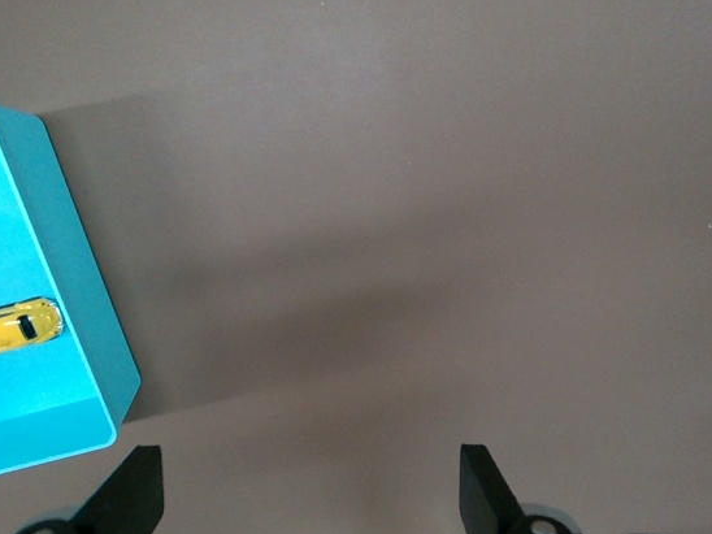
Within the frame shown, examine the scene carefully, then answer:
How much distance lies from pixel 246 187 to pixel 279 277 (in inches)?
3.99

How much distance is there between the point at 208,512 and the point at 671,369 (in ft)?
1.931

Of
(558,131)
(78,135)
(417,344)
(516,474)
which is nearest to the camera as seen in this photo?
(78,135)

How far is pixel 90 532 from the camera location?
0.112 m

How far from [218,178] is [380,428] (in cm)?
34.0

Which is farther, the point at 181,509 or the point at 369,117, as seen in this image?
the point at 181,509

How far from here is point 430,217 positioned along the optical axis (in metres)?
0.538

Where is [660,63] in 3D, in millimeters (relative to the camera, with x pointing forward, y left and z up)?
(516, -311, 209)

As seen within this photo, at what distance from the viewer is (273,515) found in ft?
2.038

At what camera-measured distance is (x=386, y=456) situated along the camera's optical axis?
2.006 feet

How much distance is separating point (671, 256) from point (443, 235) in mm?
264

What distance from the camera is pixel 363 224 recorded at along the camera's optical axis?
1.751ft

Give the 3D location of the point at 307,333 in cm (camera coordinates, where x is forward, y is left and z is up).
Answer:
(56.1, 5.5, -7.4)

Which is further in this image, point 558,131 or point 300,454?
point 300,454

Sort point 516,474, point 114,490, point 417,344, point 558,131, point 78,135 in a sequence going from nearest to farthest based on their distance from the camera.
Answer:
point 114,490 < point 78,135 < point 558,131 < point 417,344 < point 516,474

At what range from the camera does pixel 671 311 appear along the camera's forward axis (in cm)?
59.2

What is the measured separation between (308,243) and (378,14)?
235mm

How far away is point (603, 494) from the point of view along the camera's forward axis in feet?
2.147

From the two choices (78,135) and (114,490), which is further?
(78,135)

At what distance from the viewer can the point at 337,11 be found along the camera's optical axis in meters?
0.477

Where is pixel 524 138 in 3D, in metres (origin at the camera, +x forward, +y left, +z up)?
(0.524, -0.174, 0.134)

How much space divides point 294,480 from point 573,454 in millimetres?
349

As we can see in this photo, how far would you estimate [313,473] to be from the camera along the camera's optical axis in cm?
60.9
